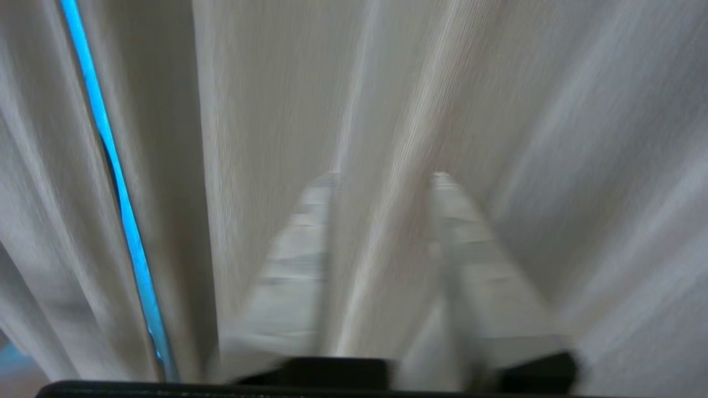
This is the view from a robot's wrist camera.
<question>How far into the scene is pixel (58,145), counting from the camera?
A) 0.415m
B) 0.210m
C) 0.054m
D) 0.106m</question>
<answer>A</answer>
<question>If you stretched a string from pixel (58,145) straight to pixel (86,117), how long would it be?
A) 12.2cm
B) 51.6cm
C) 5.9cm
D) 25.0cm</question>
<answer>C</answer>
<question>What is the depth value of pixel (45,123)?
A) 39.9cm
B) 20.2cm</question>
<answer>A</answer>
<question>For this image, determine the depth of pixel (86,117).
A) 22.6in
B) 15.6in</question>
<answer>B</answer>
